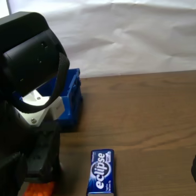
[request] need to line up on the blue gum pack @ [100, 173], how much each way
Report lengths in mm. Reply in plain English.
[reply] In the wrist camera view, aligning the jaws with the blue gum pack @ [100, 173] takes a move of 17mm to the left and 146mm down.
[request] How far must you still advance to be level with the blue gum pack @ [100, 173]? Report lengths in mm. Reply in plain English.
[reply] Moving straight along its axis, the tool tip reaches the level of the blue gum pack @ [100, 173] after 105mm.
